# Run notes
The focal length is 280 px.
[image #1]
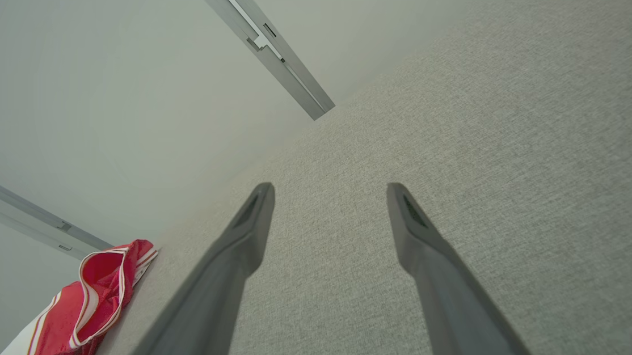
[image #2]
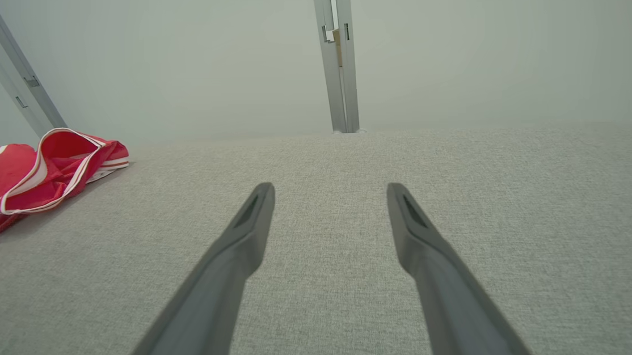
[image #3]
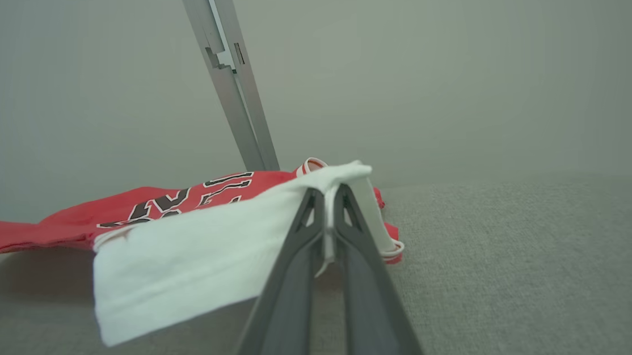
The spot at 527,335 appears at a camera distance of 16.0 centimeters.
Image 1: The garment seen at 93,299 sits 43.1 centimeters from the camera.
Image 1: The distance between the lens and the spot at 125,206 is 96.5 centimeters.
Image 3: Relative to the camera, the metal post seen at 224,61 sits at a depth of 48.6 centimeters.
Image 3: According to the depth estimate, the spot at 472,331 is 16.6 centimeters from the camera.
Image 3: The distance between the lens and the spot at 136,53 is 48.5 centimeters.
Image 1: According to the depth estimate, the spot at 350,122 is 35.5 centimeters from the camera.
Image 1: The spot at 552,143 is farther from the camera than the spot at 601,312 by 5.5 centimeters.
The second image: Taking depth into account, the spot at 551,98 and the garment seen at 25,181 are 95.7 centimeters apart.
